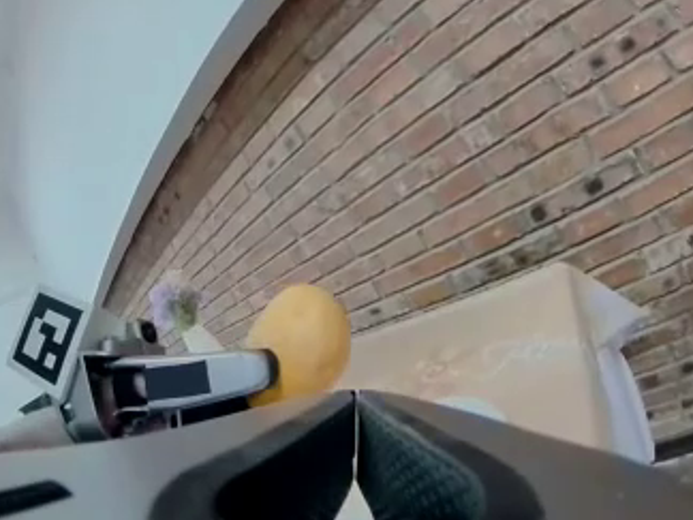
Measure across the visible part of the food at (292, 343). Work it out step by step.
Actual size ≈ 6.7 cm
Edge pixels: (246, 347), (349, 339)
Size in pixels = sqrt((349 - 246)^2 + (347 - 339)^2) = 103 px
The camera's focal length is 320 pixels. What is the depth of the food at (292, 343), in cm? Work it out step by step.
Distance = focal length * actual size / size in pixels = 320 * 6.7 / 103 = 20.8 cm
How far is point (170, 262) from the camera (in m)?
1.27
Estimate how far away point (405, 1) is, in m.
0.53
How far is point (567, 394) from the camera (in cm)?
22.8
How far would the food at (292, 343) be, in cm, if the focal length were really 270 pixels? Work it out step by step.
Distance = focal length * actual size / size in pixels = 270 * 6.7 / 103 = 17.6 cm
